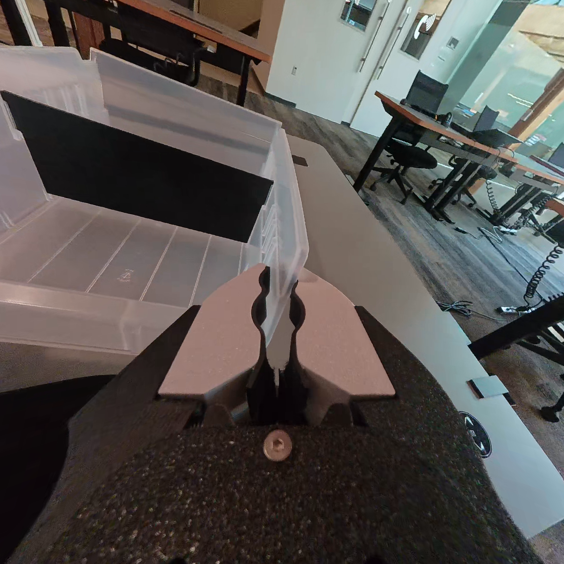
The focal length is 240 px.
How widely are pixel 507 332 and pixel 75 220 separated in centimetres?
169.6

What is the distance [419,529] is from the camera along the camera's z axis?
1.57 inches

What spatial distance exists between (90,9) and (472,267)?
120.31 inches

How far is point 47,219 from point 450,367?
418mm

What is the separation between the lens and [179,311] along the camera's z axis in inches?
5.19

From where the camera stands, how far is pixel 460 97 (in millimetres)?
3992

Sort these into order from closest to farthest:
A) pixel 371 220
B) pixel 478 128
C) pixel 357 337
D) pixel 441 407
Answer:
pixel 441 407 → pixel 357 337 → pixel 371 220 → pixel 478 128

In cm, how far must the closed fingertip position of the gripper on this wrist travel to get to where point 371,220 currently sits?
35.7

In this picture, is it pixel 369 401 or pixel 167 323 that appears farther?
pixel 167 323

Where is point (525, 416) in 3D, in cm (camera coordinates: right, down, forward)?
(119.6, 66.2, 116.1)

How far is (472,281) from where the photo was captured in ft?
6.434

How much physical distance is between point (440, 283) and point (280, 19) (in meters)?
4.178

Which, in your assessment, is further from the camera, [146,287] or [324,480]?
[146,287]

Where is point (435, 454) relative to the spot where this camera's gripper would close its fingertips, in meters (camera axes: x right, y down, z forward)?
(0.036, 0.046, -0.092)

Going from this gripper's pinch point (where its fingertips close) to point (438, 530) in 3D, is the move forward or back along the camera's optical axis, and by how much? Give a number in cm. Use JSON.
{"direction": "back", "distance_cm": 10.5}

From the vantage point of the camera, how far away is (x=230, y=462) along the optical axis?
4.7cm

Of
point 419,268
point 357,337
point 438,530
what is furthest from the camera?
point 419,268

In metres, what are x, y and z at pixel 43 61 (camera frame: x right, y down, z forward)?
(-0.193, -0.178, 0.191)

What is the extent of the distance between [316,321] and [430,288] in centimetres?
192.4

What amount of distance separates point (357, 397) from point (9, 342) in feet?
0.618

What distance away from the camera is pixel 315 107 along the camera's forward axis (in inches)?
163.88

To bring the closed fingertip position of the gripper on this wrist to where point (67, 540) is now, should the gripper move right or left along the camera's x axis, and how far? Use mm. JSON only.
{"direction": "left", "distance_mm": 33}

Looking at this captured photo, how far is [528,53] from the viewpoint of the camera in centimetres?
350.3

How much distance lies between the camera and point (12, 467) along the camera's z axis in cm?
10.3

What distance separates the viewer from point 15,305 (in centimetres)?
10.9

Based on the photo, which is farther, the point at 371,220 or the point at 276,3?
the point at 276,3

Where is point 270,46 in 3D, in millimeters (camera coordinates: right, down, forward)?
(-179, -3643, 3656)
